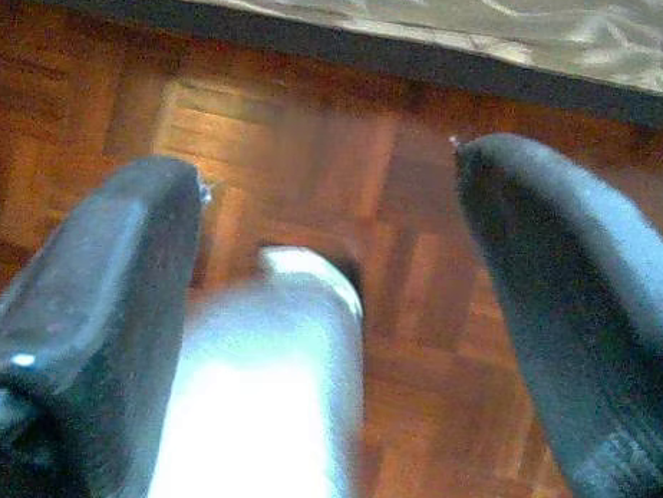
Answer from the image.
Straight-line distance, point [50, 401] to point [271, 158] (cm)? Answer: 61.9 cm
Of the two, point [271, 158] and point [556, 256], which one is farther back? Answer: point [271, 158]
What is the direct line distance between point [92, 122] and the wood floor at [302, 134] (cm)? Answer: 24.7 cm
I want to know how far point [50, 401] is from the camera. [cm] Answer: 5.8 cm
Tell me if the wood floor at [302, 134] is beyond 29 cm from the camera. True or false? Answer: true
distance from camera to point [92, 122] (cm)? Answer: 67.0 cm
Report the point-to-point distance between point [591, 161] and point [15, 210]. [cm] Answer: 68.3 cm
